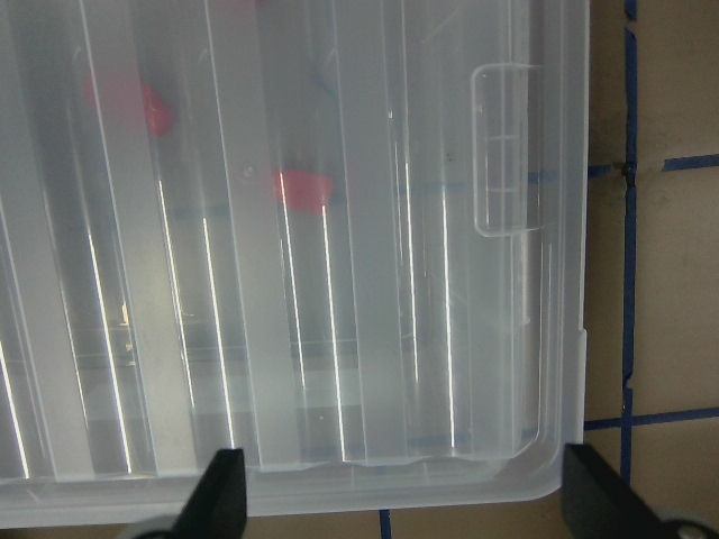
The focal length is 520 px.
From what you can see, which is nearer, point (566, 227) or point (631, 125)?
point (566, 227)

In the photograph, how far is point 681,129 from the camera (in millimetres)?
437

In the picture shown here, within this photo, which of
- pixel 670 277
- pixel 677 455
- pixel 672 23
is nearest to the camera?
pixel 672 23

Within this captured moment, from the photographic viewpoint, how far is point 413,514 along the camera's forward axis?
20.03 inches

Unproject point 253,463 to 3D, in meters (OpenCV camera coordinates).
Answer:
(-0.088, 0.154, 0.404)

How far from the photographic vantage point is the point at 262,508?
0.36m

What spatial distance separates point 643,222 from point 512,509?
0.980 ft

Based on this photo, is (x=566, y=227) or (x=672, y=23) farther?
(x=672, y=23)

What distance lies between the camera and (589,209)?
0.45 m

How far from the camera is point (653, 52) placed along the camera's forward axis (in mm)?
424

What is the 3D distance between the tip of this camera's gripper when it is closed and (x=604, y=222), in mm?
366

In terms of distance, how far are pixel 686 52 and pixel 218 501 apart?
48.5cm

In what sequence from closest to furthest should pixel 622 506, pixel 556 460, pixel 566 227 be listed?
pixel 622 506 → pixel 566 227 → pixel 556 460

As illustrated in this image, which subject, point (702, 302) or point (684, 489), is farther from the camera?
point (684, 489)

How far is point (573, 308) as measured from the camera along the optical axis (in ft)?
1.04

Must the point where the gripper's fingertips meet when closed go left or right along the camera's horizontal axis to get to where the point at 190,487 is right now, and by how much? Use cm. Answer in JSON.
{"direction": "left", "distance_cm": 14.4}

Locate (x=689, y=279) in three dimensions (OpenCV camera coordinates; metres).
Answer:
(0.289, 0.012, 0.464)

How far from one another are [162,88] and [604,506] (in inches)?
14.68

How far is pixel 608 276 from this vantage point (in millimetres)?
462

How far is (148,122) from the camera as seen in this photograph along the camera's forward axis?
37.6 centimetres

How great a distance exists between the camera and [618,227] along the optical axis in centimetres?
45.3

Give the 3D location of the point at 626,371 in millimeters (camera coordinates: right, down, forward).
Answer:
(241, 98, 481)

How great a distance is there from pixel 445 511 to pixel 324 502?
20.1cm

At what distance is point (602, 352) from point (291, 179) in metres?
0.32

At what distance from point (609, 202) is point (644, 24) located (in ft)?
0.48

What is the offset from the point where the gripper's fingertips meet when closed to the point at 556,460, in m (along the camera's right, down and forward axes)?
(0.112, 0.066, 0.176)

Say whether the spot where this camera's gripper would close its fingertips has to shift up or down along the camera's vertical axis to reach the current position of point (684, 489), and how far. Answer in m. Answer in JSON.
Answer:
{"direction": "down", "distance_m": 0.160}
